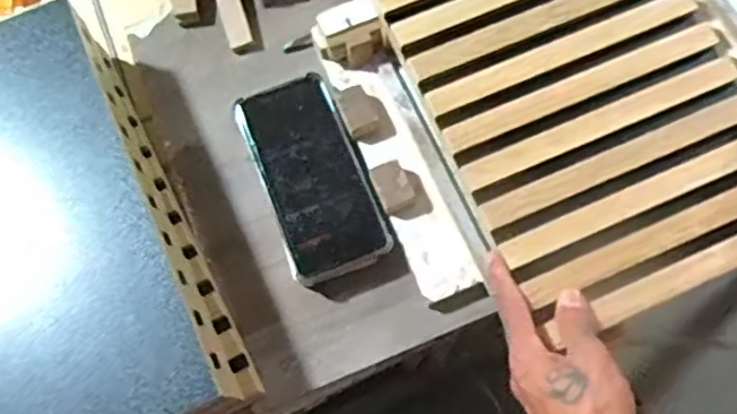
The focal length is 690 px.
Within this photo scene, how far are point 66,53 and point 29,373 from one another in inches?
9.41

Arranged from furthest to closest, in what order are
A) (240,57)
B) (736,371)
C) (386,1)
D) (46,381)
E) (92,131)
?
1. (736,371)
2. (240,57)
3. (386,1)
4. (92,131)
5. (46,381)

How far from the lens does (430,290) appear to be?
52.0 centimetres

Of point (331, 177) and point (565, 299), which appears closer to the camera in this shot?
point (565, 299)

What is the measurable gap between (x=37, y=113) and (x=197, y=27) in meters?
0.18

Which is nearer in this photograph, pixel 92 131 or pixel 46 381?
pixel 46 381

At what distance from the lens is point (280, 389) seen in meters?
0.51

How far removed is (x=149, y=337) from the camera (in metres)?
0.45

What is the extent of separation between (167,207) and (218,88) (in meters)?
0.12

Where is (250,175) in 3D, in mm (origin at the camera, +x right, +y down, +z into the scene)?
(-99, -26, 574)

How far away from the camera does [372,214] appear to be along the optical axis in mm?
535

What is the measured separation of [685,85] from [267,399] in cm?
40.4

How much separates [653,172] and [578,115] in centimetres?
7.1

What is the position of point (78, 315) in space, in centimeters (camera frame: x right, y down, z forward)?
(-19.4, 7.2, 45.9)

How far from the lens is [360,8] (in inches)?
22.42

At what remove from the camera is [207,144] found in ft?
1.92

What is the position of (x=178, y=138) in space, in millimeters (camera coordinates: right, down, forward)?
(-164, -59, 592)

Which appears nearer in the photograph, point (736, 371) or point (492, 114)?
point (492, 114)

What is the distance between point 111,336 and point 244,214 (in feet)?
0.50

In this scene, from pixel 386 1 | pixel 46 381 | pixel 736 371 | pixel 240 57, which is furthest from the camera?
pixel 736 371

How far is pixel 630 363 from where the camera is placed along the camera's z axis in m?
1.24

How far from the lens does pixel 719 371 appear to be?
1.24 metres

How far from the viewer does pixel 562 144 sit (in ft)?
1.72
